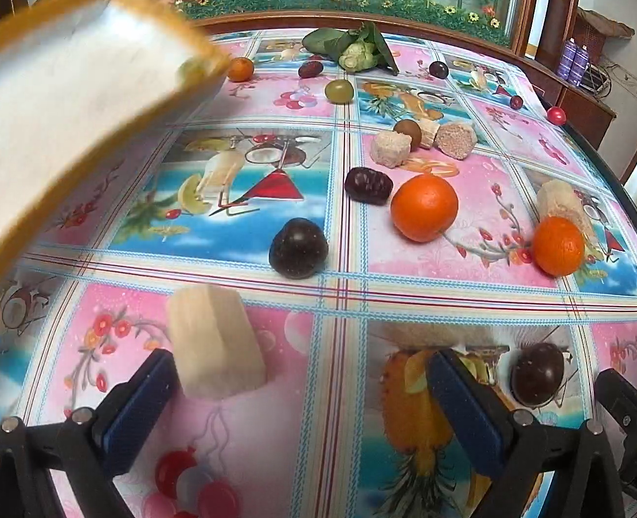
Depth of the tablecloth at column 307, row 417 from the viewer, in cm? Number only.

9.9

Distance of the pale peeled chunk at column 216, row 343 from the lens, in cm? Number only.

8.3

camera to the surface at column 100, row 388 distance pls
Give it in cm. Number only.

9.5

What's the distance from my viewpoint to the surface at column 412, row 95, in cm? Number only.

28.1

Verify: the surface at column 450, row 36 has smaller depth from the camera than the surface at column 408, row 122. Write 1 for yes and 0 for no.

0

Let me know the depth of the surface at column 101, row 254. Give it in cm. Number only.

13.8

Estimate depth: the surface at column 413, row 69. Give it in cm. Number only.

34.6

